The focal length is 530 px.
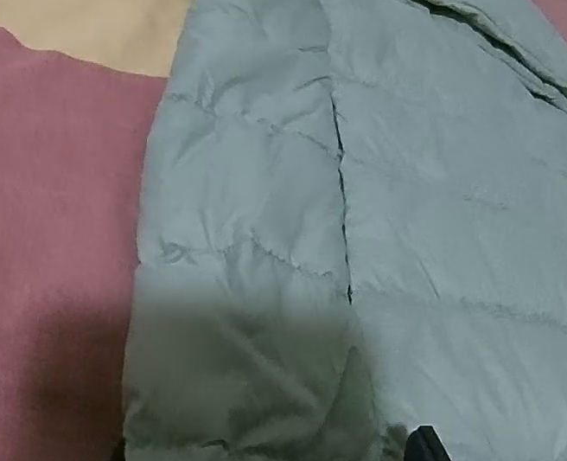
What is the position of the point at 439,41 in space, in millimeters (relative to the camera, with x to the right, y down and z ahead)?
(91, -114, 291)

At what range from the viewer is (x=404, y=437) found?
133mm

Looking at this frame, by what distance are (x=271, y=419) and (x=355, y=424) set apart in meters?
0.02

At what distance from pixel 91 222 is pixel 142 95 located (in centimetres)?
5.8

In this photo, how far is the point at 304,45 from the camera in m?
0.21

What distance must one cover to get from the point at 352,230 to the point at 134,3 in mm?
136

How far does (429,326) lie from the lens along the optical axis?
15.9cm

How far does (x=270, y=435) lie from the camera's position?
11.1 centimetres

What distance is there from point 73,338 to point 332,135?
0.11 m

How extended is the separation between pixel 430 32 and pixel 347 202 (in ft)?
0.57

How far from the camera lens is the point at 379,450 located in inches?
5.02

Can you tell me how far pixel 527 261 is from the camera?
0.676ft

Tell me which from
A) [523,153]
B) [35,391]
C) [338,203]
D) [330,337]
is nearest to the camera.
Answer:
[35,391]

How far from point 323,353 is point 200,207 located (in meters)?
0.05

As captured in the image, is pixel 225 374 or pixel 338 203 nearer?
pixel 225 374

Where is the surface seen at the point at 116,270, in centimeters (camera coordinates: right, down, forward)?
(-4.4, 1.0, 13.6)

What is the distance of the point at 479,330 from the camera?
16.8 cm

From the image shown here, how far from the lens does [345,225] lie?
0.17 metres

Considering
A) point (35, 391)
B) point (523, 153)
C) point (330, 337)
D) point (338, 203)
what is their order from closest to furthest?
point (35, 391) < point (330, 337) < point (338, 203) < point (523, 153)

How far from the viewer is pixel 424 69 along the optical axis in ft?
0.85

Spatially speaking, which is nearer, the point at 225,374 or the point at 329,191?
the point at 225,374

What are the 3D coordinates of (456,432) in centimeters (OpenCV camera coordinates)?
(5.1, 5.8, 14.2)

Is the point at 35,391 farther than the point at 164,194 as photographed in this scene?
No
